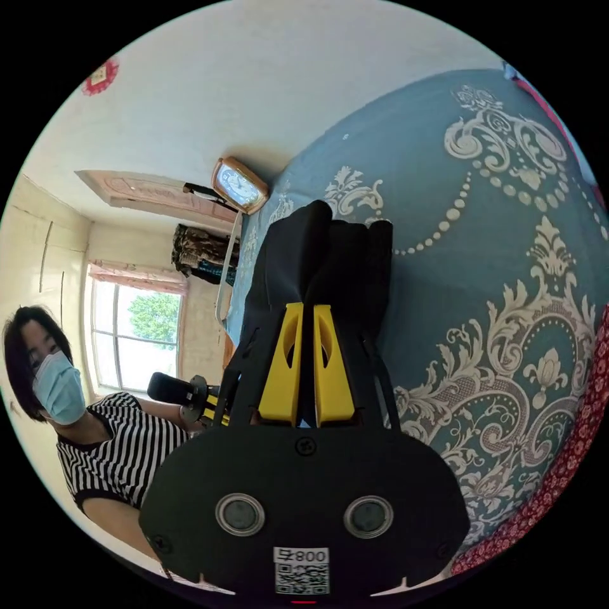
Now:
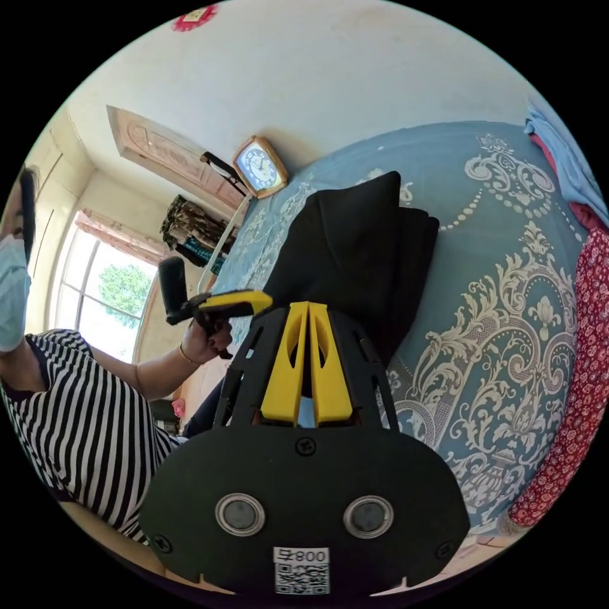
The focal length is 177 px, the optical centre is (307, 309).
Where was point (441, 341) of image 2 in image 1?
[408, 398]
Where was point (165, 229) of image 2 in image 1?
[176, 260]
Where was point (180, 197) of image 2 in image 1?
[181, 226]
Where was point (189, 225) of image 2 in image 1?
[197, 250]
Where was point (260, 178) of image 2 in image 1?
[243, 195]
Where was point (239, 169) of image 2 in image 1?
[221, 191]
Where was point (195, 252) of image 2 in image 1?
[210, 272]
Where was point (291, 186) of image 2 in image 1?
[272, 199]
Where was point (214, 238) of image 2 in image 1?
[222, 256]
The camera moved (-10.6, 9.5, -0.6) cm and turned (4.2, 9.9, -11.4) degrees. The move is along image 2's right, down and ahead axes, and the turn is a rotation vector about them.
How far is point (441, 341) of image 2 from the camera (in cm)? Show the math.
Match in image 1: (408, 398)
Lens distortion: too large to triangulate
Depth ≈ 18.7 cm
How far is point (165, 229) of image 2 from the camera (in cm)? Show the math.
Match in image 1: (176, 260)
Lens distortion: too large to triangulate
Depth ≈ 151.5 cm
